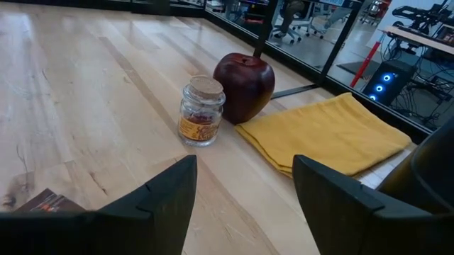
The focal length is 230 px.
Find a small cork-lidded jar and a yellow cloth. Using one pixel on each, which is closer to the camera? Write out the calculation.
Small cork-lidded jar: at (203, 96), depth ≈ 20.2 cm
Yellow cloth: at (330, 130), depth ≈ 29.8 cm
Comparison: 20.2 < 29.8
Answer: small cork-lidded jar
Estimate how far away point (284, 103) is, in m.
0.343
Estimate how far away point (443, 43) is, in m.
2.100
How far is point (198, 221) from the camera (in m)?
0.165
